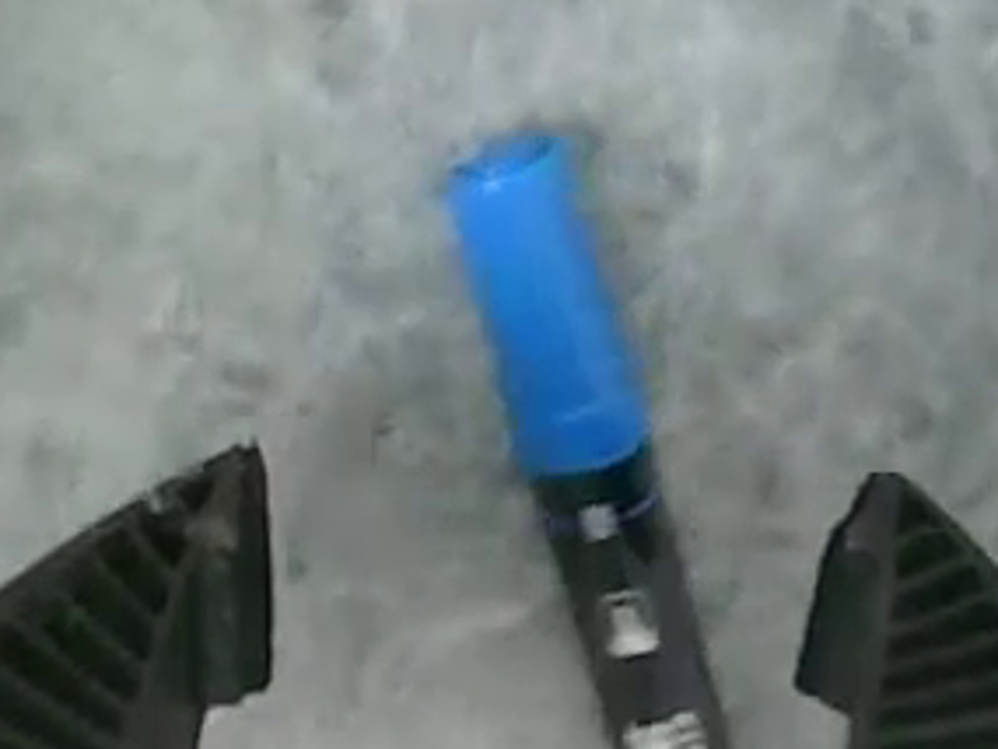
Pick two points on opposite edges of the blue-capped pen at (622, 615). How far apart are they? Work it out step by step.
Actual size ≈ 1.0 cm
Endpoints: (574, 629), (689, 597)
Size in pixels = sqrt((689 - 574)^2 + (629 - 597)^2) = 119 px
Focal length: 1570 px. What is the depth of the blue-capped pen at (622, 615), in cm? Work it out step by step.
Depth = focal length * actual size / size in pixels = 1570 * 1.0 / 119 = 13.2 cm
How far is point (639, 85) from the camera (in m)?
0.128
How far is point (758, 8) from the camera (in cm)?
12.8
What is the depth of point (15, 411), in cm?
13.2
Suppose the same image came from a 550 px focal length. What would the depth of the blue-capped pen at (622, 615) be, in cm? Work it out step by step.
Depth = focal length * actual size / size in pixels = 550 * 1.0 / 119 = 4.6 cm
